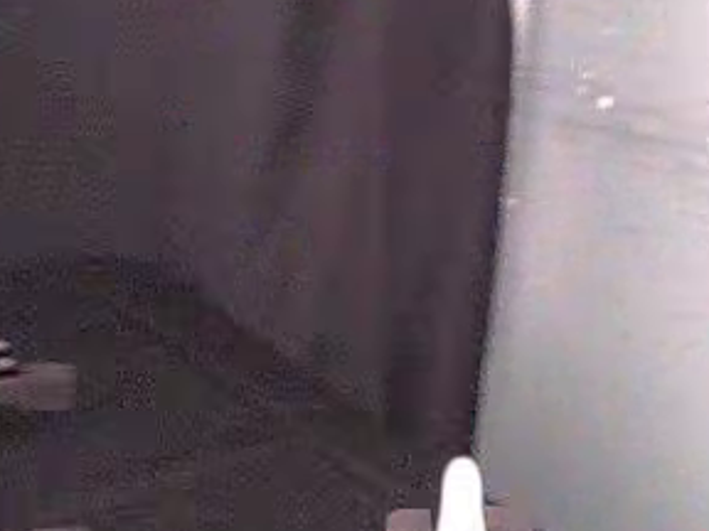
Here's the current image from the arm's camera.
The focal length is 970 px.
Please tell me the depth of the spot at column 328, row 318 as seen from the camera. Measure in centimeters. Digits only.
90.9
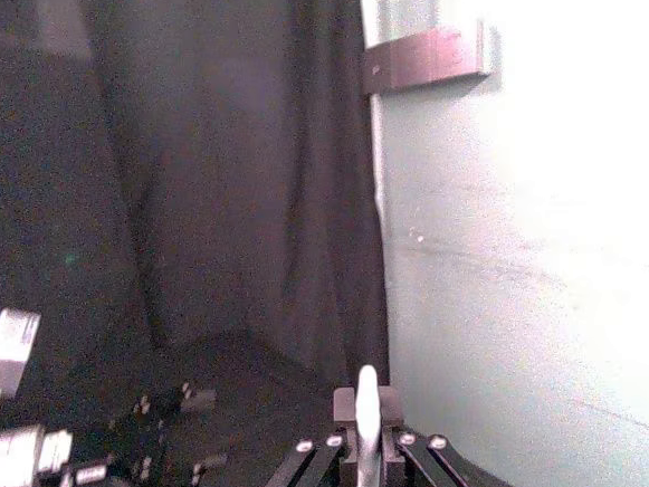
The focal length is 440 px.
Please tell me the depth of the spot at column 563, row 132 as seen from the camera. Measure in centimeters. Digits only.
62.6
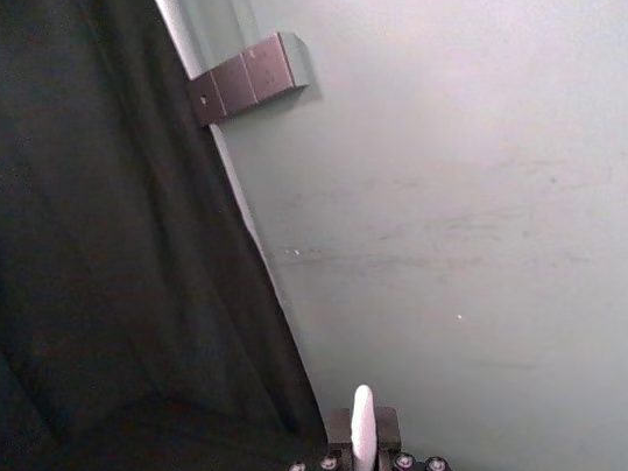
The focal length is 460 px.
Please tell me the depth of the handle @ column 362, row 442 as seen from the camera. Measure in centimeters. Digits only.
13.9
